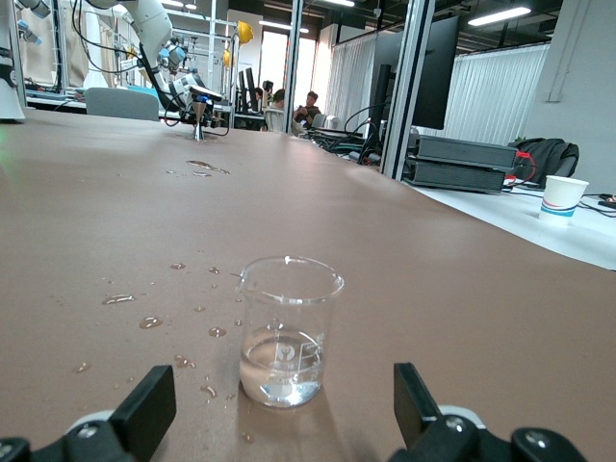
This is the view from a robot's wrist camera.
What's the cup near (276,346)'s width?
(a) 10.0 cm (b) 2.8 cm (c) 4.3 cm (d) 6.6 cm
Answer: (c)
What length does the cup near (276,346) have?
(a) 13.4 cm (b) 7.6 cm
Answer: (b)
